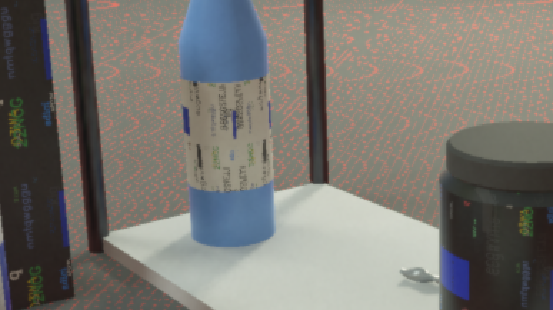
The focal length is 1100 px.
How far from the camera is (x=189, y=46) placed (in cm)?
72.4

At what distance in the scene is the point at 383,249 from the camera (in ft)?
2.42

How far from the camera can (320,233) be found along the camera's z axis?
77.2 cm

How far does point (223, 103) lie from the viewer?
72.5 centimetres

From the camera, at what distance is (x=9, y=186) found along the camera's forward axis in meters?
0.67

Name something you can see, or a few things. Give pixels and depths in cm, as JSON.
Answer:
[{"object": "jar", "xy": [525, 257], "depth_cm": 50.7}, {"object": "bottle", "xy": [225, 90], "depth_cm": 72.3}]

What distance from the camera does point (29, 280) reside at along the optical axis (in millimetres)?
693

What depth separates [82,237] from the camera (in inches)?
32.17
